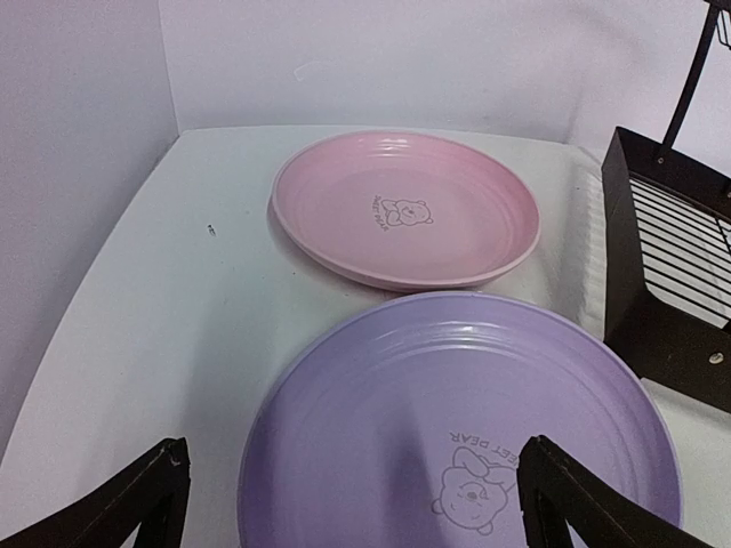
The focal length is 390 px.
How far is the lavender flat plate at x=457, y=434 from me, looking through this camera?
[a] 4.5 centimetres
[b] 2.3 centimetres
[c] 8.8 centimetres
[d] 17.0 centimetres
d
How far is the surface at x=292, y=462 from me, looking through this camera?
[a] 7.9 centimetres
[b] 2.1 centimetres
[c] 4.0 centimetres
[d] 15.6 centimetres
d
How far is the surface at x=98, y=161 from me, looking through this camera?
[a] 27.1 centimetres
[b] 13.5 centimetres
a
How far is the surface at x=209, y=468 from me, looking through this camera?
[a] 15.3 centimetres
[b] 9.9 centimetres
a
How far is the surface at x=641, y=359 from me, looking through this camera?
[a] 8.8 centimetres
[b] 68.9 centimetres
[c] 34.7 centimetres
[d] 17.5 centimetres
d
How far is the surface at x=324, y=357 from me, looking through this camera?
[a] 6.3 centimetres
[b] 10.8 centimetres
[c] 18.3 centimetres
c
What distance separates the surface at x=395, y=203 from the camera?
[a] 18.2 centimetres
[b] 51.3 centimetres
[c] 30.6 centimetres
c
